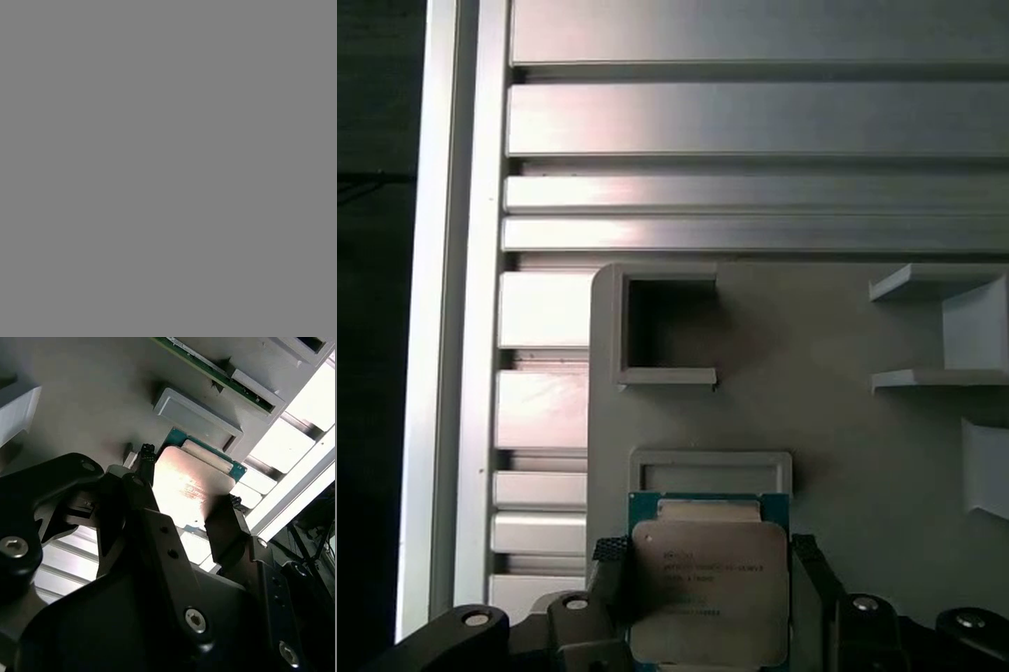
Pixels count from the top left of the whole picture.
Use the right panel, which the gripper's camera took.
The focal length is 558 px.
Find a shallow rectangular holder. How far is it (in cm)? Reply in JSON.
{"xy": [710, 470], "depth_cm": 19.8}
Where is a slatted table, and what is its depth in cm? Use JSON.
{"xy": [790, 119], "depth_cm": 22.7}
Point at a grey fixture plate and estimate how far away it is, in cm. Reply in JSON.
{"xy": [818, 420], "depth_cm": 21.0}
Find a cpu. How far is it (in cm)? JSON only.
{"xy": [710, 594], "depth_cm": 13.5}
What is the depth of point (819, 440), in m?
0.209
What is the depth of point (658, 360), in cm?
21.3
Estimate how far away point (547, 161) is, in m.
0.231
